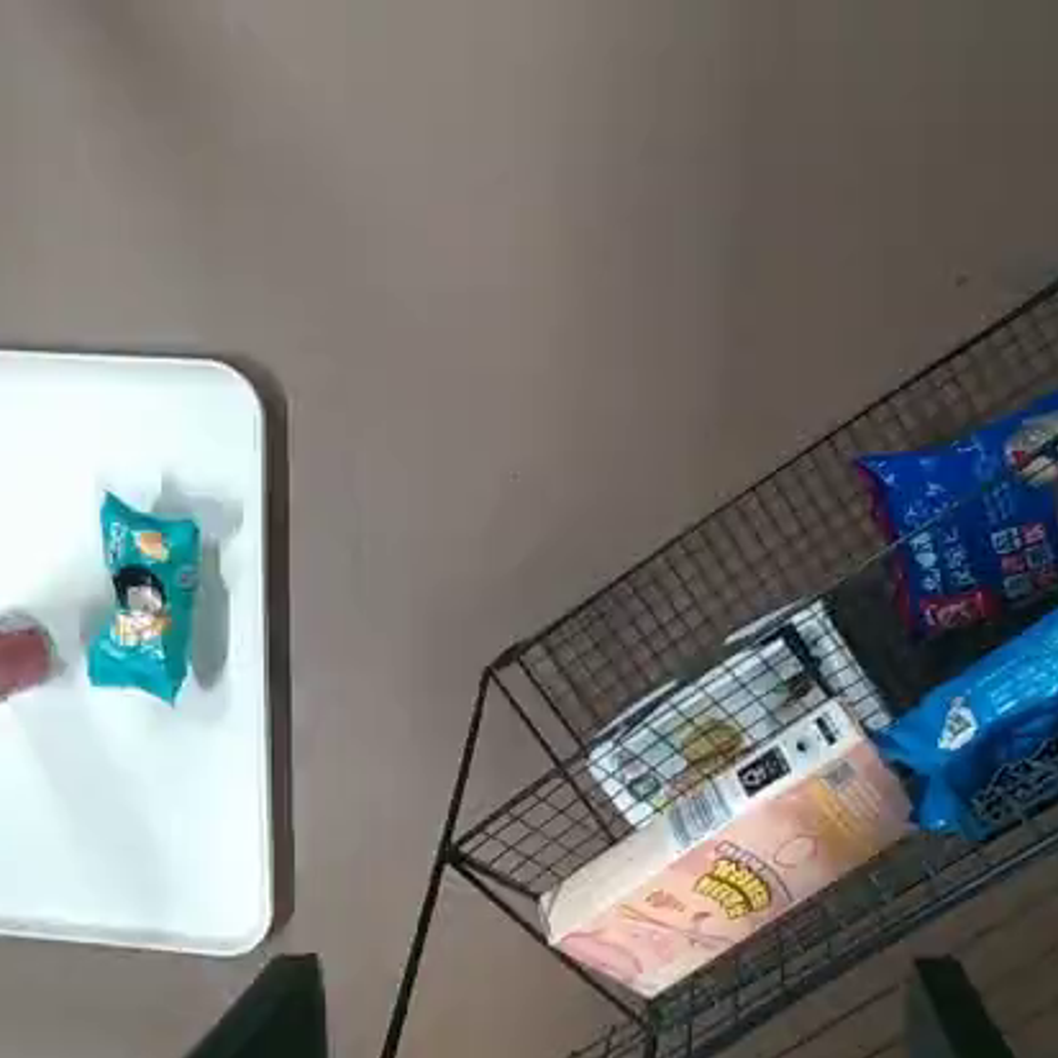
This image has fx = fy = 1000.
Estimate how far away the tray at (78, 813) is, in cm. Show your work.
Real size ≈ 38.4 cm
Edges: (58, 354), (67, 938)
Size in pixels = √((67 − 58)² + (938 − 354)²) = 584 px
Distance from the camera = focal length × real size / size in pixels = 1000 × 38.4 / 584 = 65.8 cm
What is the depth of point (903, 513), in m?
0.52
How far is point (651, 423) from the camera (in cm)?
57.3
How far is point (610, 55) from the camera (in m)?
0.54
